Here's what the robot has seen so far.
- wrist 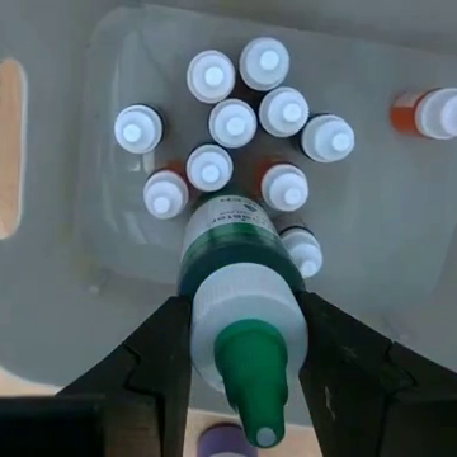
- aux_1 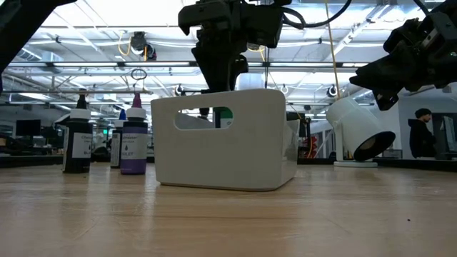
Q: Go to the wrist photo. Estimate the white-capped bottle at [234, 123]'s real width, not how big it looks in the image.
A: 18 millimetres
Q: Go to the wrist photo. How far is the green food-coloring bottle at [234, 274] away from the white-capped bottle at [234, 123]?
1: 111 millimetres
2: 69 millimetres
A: 2: 69 millimetres
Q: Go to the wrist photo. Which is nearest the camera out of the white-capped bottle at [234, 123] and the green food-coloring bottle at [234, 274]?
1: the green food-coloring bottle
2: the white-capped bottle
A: 1: the green food-coloring bottle
